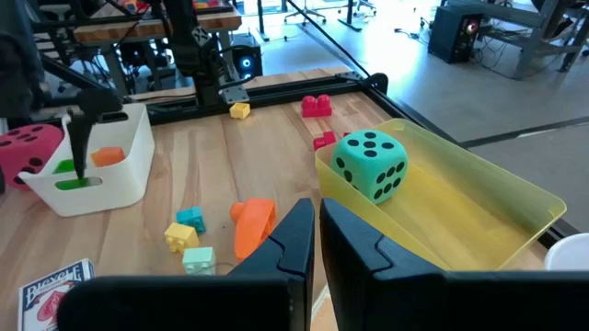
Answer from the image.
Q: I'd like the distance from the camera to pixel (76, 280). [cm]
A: ~33.0 cm.
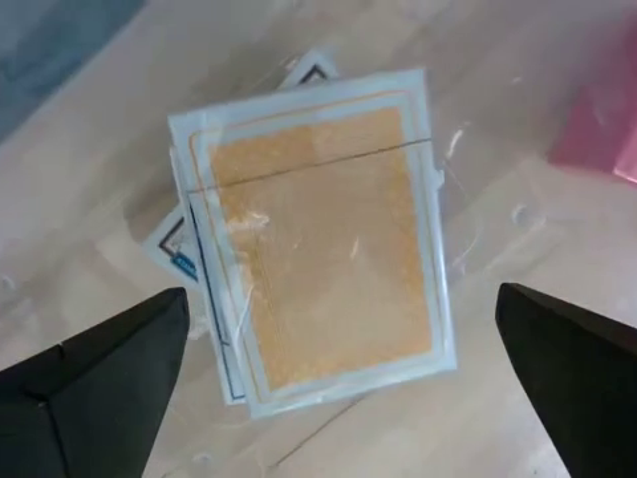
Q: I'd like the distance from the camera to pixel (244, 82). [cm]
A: ~15.6 cm.
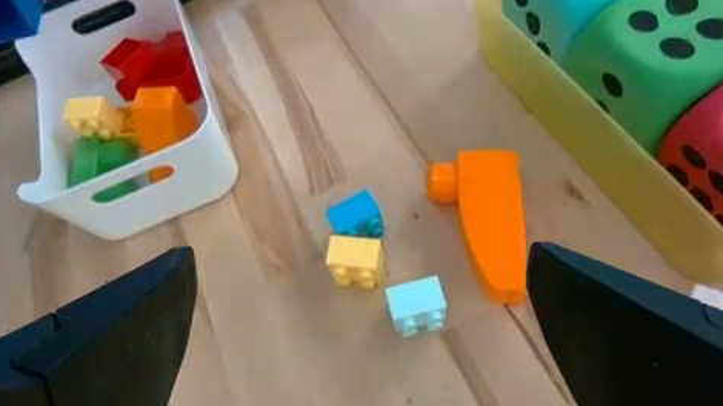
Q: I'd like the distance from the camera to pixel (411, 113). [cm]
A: ~39.6 cm.
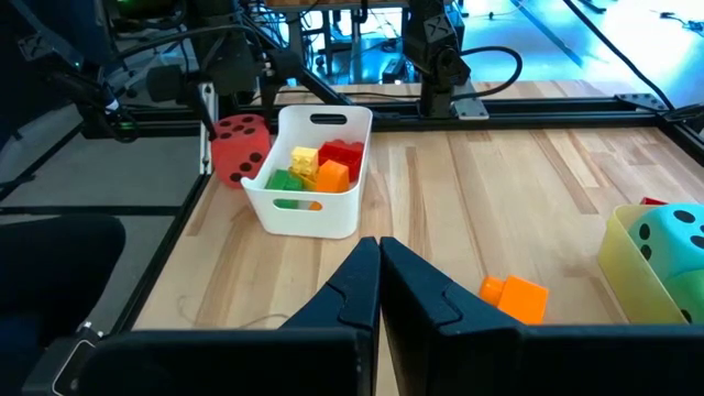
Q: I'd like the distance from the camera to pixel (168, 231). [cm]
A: ~46.5 cm.
